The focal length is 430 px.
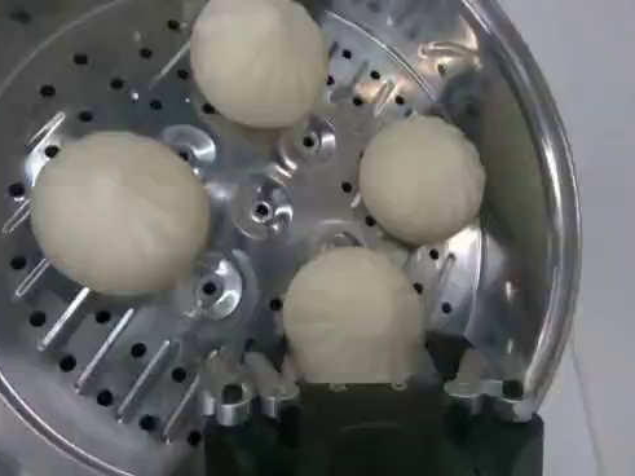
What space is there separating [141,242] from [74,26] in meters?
0.14

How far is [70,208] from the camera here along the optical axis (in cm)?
17.9

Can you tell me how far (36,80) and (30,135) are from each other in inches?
1.16

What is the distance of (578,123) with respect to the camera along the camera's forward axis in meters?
0.41

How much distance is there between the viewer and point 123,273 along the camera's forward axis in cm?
18.8

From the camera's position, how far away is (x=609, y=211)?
0.38 m

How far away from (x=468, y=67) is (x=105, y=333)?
0.24 m

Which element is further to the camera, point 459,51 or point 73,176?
point 459,51

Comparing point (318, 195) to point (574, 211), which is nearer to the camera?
point (574, 211)

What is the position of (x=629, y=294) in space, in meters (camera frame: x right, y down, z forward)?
(0.274, 0.049, 0.357)

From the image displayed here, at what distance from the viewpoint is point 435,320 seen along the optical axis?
247mm

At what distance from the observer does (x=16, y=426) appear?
0.19 meters

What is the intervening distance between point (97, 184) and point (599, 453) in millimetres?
397

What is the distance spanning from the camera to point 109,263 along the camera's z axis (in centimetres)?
18.4

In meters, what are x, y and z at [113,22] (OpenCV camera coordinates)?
(-0.112, -0.118, 0.242)

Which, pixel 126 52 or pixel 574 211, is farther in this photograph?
pixel 126 52

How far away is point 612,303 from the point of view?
0.36 meters
